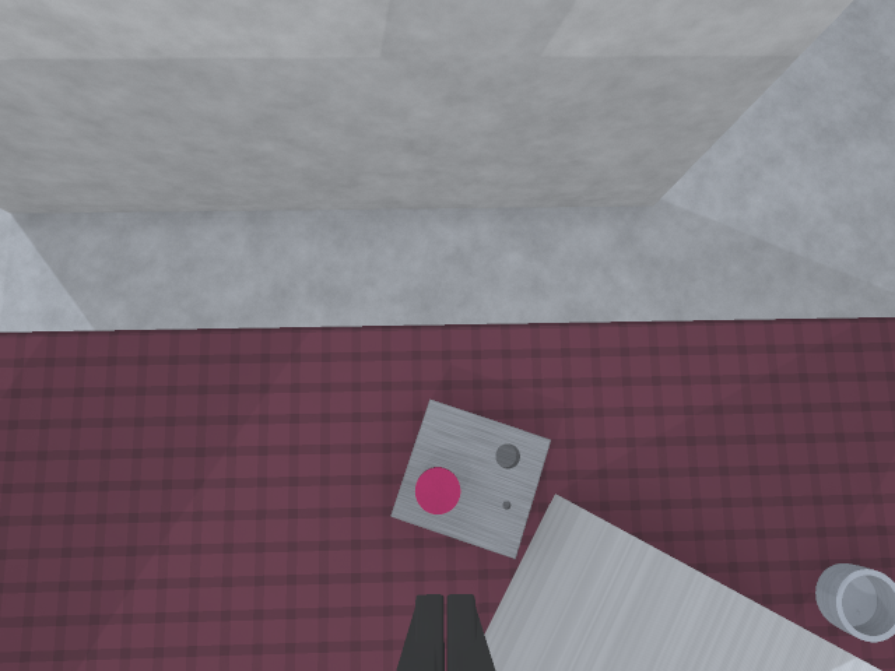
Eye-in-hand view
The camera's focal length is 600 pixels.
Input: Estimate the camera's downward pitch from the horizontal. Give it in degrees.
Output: 81 deg
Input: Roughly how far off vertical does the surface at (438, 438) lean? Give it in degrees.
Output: 90 deg
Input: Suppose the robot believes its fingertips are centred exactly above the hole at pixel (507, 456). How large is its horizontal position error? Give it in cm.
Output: 4 cm
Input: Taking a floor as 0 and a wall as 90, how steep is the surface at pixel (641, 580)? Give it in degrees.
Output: 51 deg
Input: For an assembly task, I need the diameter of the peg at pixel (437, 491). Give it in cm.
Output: 2 cm
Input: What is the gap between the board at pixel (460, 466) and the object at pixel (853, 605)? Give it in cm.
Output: 15 cm
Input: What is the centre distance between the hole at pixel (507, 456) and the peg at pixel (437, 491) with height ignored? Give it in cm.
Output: 4 cm
